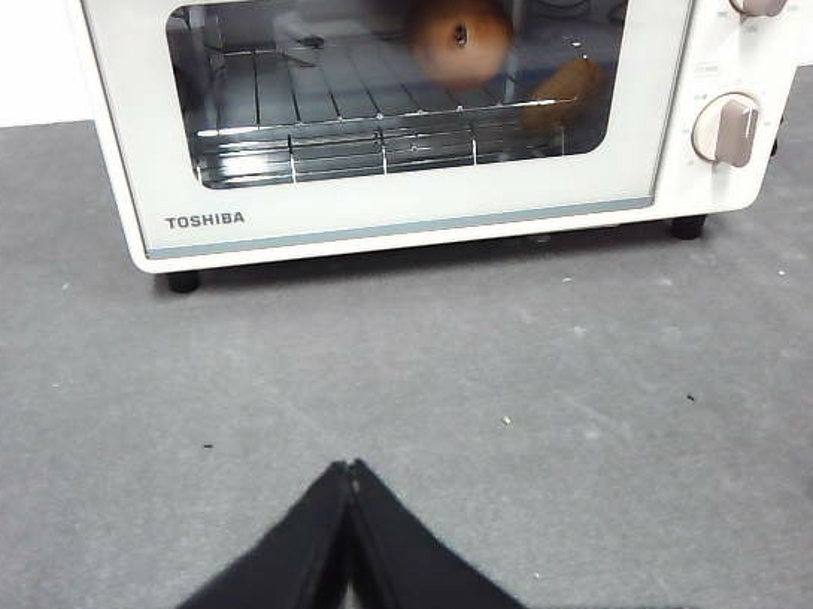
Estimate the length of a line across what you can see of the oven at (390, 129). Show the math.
True size ≈ 35.4 cm
Opposite edges: (99, 129), (776, 129)
Size in the image = 776 − 99 = 677 px
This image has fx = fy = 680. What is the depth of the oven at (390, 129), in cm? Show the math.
Depth = focal length × true size / size in the image = 680 × 35.4 / 677 = 35.6 cm
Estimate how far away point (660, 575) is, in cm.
23.4
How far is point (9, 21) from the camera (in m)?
0.663
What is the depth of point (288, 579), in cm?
8.6
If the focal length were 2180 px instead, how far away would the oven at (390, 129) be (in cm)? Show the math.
Depth = focal length × true size / size in the image = 2180 × 35.4 / 677 = 114.0 cm
